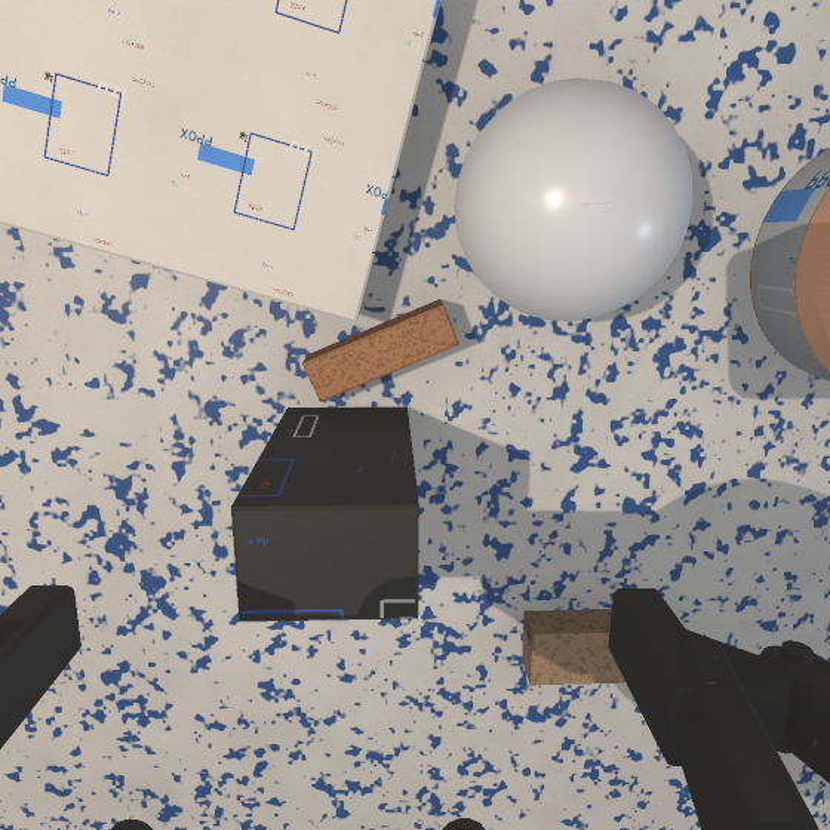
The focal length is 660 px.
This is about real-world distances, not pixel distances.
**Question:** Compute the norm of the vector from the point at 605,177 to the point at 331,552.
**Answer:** ~11 cm

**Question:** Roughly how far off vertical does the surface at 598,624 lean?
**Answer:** ~0°

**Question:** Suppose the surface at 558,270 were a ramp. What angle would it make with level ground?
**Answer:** ~37°

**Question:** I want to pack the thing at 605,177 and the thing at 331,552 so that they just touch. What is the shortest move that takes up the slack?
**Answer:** ~5 cm

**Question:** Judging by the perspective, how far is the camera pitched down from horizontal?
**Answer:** ~74°

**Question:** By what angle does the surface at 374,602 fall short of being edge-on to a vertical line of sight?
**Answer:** ~90°

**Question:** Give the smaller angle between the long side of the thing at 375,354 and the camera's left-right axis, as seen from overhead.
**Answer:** ~22°

